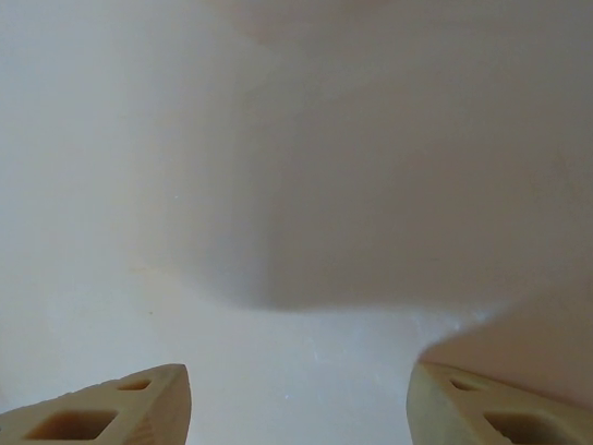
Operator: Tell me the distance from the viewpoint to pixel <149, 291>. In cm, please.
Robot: Pixel <149, 291> sits about 13.1 cm away.
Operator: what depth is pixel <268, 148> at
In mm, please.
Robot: The camera is 91 mm from pixel <268, 148>.
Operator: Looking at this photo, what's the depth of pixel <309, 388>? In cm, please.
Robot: 11.0 cm from the camera.
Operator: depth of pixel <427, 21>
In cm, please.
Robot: Pixel <427, 21> sits about 6.7 cm away.
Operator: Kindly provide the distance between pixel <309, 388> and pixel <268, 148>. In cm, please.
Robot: They're about 6.2 cm apart.
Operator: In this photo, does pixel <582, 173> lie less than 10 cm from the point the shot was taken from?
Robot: yes
